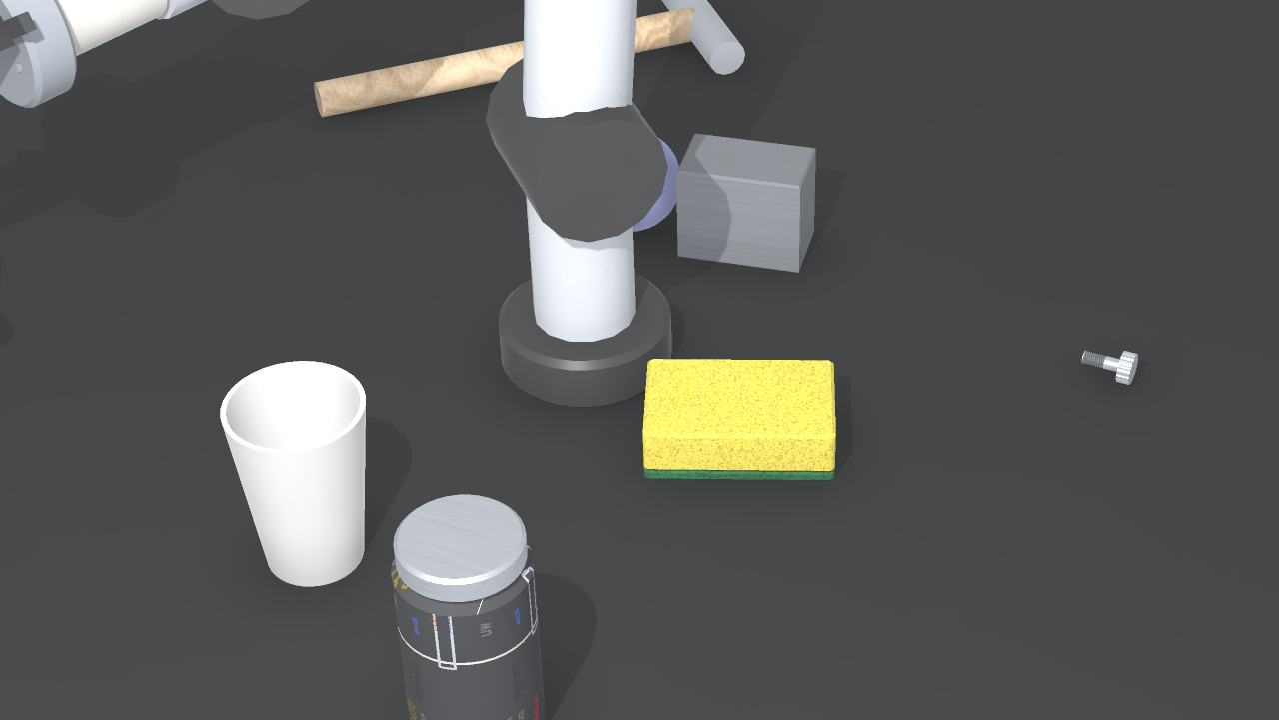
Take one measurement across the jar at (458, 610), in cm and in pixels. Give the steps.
Real span ≈ 6.7 cm
Edges: (397, 615), (535, 604)
Apparent span = √((535 − 397)² + (615 − 604)²) = 138 px
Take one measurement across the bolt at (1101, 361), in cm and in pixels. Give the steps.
Real span ≈ 3.3 cm
Edges: (1082, 356), (1135, 370)
Apparent span = √((1135 − 1082)² + (370 − 356)²) = 55 px
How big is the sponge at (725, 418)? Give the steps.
Real span ≈ 10.8 cm
Edges: (644, 418), (834, 420)
Apparent span = √((834 − 644)² + (420 − 418)²) = 190 px
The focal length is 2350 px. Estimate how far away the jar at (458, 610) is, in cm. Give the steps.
Distance from the camera = focal length × real span / apparent span = 2350 × 6.7 / 138 = 114.1 cm
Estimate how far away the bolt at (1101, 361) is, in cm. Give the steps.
Distance from the camera = focal length × real span / apparent span = 2350 × 3.3 / 55 = 141.0 cm
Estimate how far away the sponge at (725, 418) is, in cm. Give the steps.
Distance from the camera = focal length × real span / apparent span = 2350 × 10.8 / 190 = 133.6 cm
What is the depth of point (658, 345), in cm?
139.6
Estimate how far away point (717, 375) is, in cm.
136.5
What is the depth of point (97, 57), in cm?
173.5
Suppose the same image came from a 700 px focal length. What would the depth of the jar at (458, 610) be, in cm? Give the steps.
Distance from the camera = focal length × real span / apparent span = 700 × 6.7 / 138 = 34.0 cm
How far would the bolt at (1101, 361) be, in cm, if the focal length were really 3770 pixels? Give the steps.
Distance from the camera = focal length × real span / apparent span = 3770 × 3.3 / 55 = 226.2 cm
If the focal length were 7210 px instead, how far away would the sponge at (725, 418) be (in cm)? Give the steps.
Distance from the camera = focal length × real span / apparent span = 7210 × 10.8 / 190 = 409.8 cm
